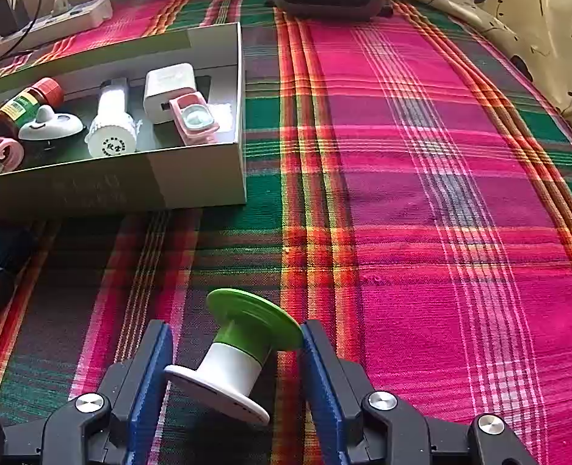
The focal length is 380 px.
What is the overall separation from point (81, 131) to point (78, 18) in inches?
11.43

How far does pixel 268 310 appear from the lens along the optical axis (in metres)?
0.105

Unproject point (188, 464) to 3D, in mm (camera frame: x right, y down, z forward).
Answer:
(-29, 74, 100)

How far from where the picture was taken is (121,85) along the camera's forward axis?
0.233 meters

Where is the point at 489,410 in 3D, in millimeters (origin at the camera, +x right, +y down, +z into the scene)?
(74, 61, 107)

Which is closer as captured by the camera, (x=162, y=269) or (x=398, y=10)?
(x=162, y=269)

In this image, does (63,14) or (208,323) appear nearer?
(208,323)

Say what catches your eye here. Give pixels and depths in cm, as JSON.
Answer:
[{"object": "green-and-white spool", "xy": [240, 351], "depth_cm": 10.3}]

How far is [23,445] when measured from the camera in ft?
0.185

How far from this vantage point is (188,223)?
165 millimetres

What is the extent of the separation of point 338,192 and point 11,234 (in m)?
0.161

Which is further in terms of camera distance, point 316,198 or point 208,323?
point 316,198

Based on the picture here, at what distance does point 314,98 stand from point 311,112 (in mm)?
17

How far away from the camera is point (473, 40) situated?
0.318 metres

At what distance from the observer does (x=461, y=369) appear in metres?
0.119

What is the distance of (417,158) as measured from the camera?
0.190 meters

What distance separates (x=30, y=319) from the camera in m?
0.132

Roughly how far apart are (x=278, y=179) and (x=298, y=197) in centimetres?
1.6
